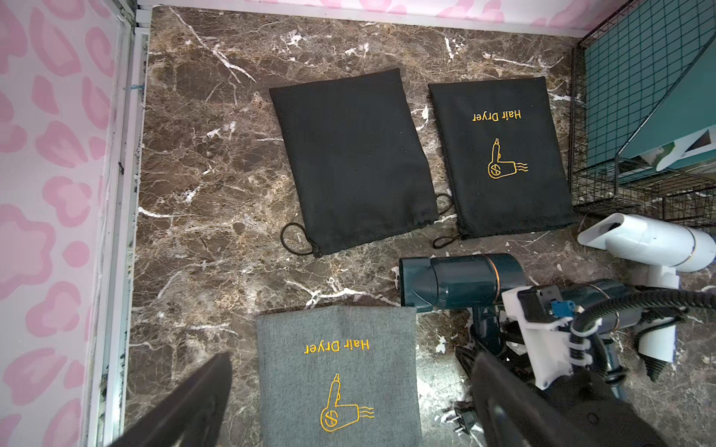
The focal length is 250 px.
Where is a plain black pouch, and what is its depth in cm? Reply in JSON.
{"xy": [356, 157], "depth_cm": 37.3}
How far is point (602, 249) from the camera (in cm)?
41.0
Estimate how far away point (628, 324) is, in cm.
34.1
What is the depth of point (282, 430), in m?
0.32
